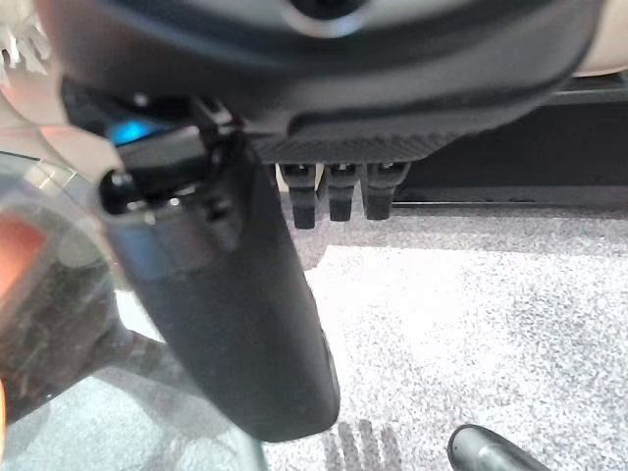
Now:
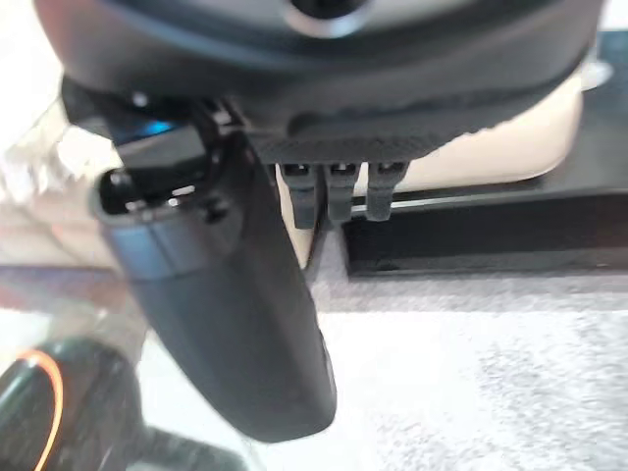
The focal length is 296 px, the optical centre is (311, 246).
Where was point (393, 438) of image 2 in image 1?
[403, 376]
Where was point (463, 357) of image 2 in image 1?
[493, 300]
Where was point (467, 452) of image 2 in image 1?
[488, 399]
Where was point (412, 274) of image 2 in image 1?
[440, 208]
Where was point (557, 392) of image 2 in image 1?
[604, 343]
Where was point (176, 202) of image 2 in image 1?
on the gripper
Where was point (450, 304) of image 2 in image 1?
[483, 243]
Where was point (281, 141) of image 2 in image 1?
on the gripper
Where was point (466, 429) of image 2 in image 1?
[489, 375]
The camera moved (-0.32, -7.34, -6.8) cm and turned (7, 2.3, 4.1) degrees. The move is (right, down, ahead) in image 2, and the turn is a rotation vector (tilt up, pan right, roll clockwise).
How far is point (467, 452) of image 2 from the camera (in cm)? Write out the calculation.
Match in image 1: (488, 399)
Lens distortion: small
Without the rotation = (488, 399) rotated by (-7, -2.3, -4.1) degrees = (496, 430)
Shift in x = 496 - 467 = 29 px
Pixels from centre = 496 - 311 = 185 px
Depth = (focal length * move right - pixels from centre * move ahead) / shift = (296 * (-0.32) - 185 * (-6.8)) / 29 = (-94.72 - (-1258)) / 29 = 1163.28 / 29 = 40.1 cm
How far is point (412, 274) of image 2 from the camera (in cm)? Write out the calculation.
Match in image 1: (440, 208)
Lens distortion: small
Without the rotation = (440, 208) rotated by (-7, -2.3, -4.1) degrees = (423, 236)
Shift in y = 236 - 274 = -38 px
Pixels from centre = 236 - 246 = -10 px
Depth = (focal length * move down - pixels from centre * move ahead) / shift = (296 * (-7.34) - (-10) * (-6.8)) / (-38) = (-2172.64 - 68) / (-38) = -2240.64 / (-38) = 59.0 cm
